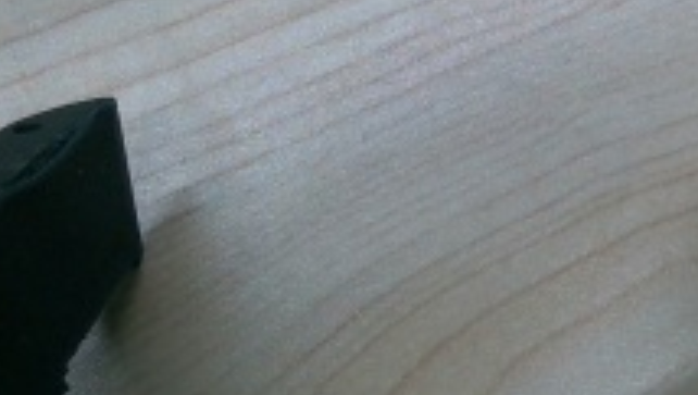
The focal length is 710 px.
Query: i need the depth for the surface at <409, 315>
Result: The photo places the surface at <409, 315> at a depth of 9.4 cm.
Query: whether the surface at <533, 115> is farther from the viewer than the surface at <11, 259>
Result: yes
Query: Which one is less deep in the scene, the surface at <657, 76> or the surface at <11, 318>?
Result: Between the surface at <657, 76> and the surface at <11, 318>, the one closer to the camera is the surface at <11, 318>.
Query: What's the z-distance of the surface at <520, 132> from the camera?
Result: The surface at <520, 132> appears at a camera distance of 9.9 cm.
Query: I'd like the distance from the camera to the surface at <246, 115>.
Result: The camera sees the surface at <246, 115> at a depth of 10.4 cm.
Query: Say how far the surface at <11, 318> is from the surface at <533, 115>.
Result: In the real scene, the surface at <11, 318> and the surface at <533, 115> are separated by 6.9 cm, point to point.
